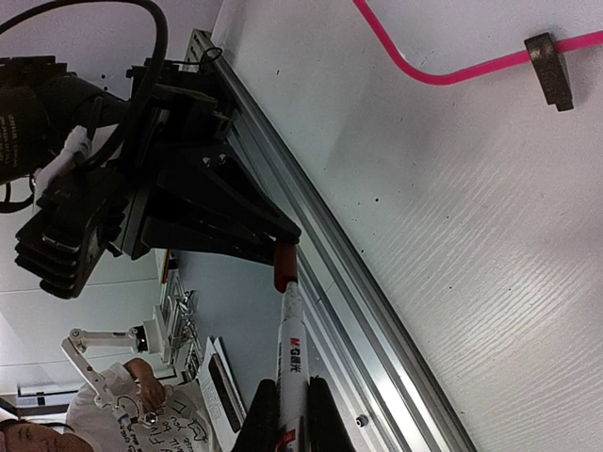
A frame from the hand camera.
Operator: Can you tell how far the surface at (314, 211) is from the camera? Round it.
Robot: 31 cm
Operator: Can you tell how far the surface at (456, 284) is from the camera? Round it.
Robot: 20 cm
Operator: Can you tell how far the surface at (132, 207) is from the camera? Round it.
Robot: 16 cm
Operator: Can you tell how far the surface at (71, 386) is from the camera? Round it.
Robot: 255 cm
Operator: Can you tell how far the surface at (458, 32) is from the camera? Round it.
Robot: 12 cm
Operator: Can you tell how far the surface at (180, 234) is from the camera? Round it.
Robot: 16 cm
